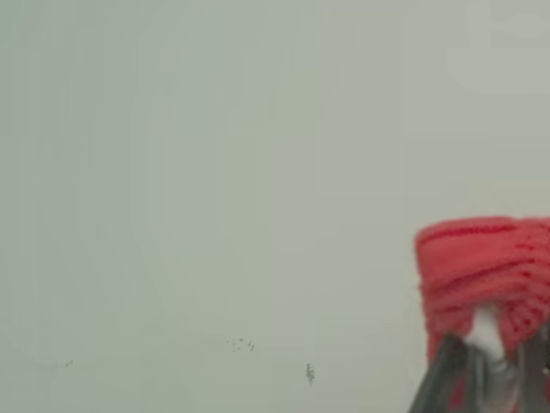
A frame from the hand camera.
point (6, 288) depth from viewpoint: 312 mm
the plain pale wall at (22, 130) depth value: 308 mm
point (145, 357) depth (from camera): 315 mm
